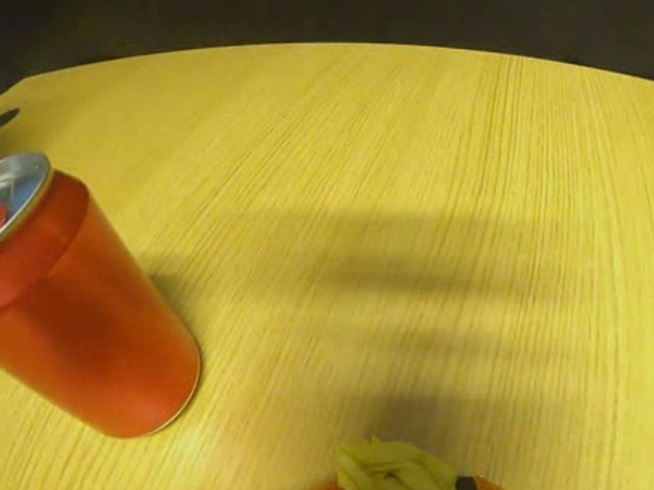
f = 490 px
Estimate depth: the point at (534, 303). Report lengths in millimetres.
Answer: approx. 187 mm
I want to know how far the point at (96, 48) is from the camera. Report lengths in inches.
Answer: approx. 19.5 in
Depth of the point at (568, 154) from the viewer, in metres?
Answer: approx. 0.257 m
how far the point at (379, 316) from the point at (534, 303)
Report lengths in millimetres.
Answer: approx. 67 mm
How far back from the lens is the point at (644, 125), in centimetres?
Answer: approx. 27.5 cm
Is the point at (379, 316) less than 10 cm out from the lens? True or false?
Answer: false
